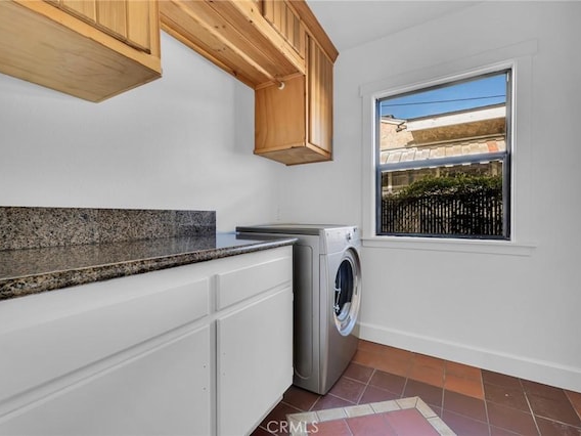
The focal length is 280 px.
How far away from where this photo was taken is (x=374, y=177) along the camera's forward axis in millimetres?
2292

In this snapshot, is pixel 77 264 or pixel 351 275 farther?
pixel 351 275

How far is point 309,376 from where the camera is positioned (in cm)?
163

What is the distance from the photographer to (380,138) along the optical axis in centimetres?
232

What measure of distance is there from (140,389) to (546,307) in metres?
2.24

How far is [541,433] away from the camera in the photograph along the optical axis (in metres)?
1.34

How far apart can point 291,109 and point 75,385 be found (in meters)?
1.84

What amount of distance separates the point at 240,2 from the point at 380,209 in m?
1.70

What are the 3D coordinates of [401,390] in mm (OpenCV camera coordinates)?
(672, 1041, 1664)

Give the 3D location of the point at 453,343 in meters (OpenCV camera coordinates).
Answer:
(1.18, 0.90, 1.98)

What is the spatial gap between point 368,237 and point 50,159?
2040 millimetres

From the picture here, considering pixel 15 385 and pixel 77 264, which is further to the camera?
pixel 77 264

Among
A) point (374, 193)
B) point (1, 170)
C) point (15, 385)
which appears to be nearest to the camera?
point (15, 385)

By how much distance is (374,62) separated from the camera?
7.40 feet

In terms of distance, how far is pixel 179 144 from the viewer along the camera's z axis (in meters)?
1.68

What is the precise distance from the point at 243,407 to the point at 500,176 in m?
2.10

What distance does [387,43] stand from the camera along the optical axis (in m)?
2.20

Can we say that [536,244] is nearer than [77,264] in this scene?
No

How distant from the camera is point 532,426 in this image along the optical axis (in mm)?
1382

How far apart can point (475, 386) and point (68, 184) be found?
2.46m

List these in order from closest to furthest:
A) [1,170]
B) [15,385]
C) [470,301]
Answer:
1. [15,385]
2. [1,170]
3. [470,301]

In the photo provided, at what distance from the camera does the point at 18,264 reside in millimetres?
753

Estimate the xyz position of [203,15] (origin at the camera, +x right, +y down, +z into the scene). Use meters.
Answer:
(-0.43, -0.99, 1.35)
